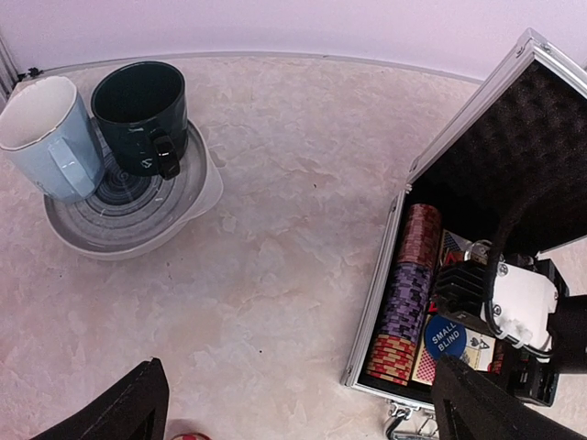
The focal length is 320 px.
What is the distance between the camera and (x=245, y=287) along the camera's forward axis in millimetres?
289

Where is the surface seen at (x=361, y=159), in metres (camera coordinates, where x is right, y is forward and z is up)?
(0.080, 0.378, 0.073)

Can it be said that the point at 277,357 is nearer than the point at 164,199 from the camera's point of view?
Yes

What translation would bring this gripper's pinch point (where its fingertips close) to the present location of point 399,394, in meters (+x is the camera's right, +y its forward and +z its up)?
(0.086, 0.139, -0.094)

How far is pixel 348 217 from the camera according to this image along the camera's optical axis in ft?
1.111

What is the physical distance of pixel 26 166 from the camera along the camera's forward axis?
19.5cm

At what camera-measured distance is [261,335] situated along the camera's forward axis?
0.273 meters

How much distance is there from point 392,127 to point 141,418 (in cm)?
42.2

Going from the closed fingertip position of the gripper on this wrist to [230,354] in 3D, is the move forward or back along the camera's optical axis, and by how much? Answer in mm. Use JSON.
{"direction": "forward", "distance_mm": 166}

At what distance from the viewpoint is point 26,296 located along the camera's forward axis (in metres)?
0.241

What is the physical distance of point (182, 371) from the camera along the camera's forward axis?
246 mm

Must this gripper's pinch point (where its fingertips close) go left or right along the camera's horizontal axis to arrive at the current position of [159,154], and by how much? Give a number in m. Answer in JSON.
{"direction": "left", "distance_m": 0.112}

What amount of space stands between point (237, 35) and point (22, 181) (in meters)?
0.358

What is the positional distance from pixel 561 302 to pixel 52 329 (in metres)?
0.419

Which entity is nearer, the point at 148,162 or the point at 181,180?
the point at 148,162

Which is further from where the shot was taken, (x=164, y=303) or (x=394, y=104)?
(x=394, y=104)

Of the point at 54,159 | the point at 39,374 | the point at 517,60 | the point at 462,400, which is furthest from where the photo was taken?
the point at 39,374

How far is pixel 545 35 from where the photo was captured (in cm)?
42.3

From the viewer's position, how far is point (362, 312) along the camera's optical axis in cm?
29.6

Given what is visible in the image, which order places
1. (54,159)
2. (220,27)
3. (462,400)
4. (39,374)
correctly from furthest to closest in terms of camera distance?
(220,27)
(39,374)
(54,159)
(462,400)

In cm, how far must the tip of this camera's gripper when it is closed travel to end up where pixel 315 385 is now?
19.1

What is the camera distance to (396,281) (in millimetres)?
279

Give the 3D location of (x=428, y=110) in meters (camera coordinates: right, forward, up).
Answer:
(0.204, 0.446, 0.167)

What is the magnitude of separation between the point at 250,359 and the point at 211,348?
35 millimetres

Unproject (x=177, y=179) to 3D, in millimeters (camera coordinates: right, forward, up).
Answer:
(-119, 314, 42)

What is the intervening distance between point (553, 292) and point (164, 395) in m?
0.228

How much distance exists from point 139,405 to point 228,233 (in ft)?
0.783
